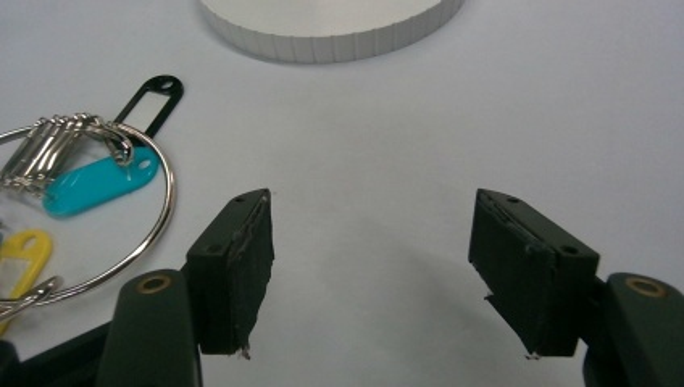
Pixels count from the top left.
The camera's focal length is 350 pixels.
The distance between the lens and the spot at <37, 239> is 6 inches.
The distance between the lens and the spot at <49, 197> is 6 inches.
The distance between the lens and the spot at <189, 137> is 7 inches.
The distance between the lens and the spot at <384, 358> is 4 inches.
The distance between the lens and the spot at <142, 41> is 8 inches.
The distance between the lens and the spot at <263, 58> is 7 inches.
